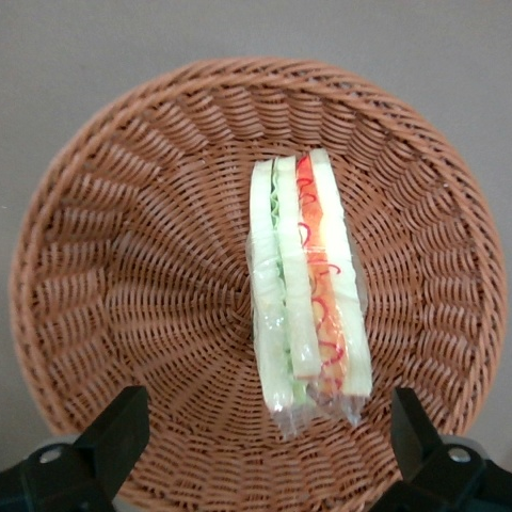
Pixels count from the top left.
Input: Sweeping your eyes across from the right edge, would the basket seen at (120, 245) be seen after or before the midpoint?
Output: After
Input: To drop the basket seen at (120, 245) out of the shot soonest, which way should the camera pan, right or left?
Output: Right
